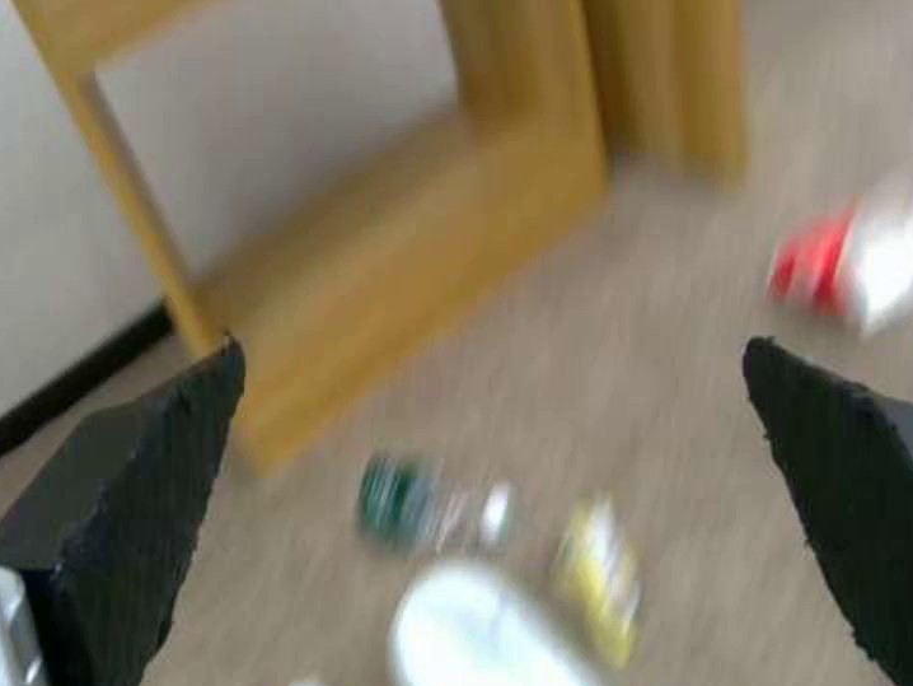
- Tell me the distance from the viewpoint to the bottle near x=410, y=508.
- 59.3 cm.
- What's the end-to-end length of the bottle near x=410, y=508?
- 14.8 cm.
